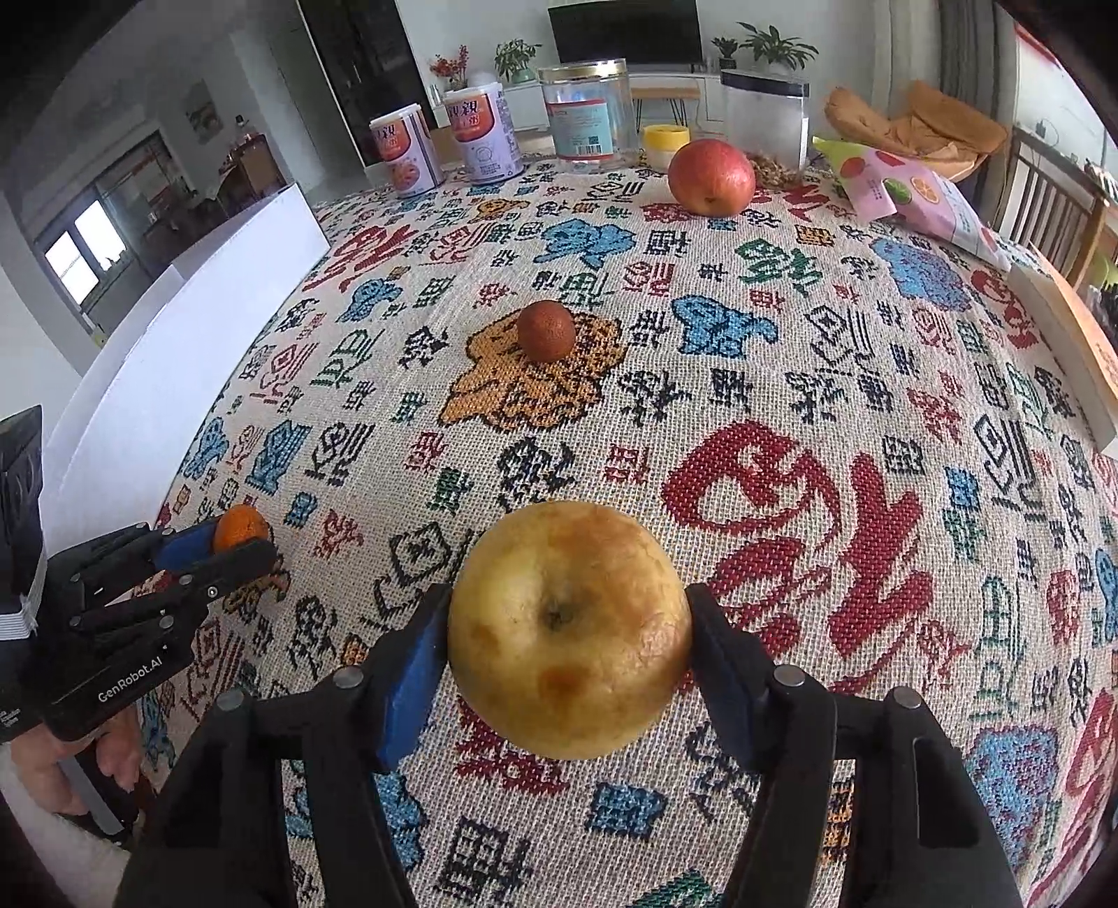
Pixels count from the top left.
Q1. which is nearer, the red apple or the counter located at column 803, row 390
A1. I'd say the counter.

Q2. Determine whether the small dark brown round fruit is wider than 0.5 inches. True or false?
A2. True

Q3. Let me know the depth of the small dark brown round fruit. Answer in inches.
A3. Close to 7.7 inches.

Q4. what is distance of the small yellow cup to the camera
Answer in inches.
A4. About 12.4 inches.

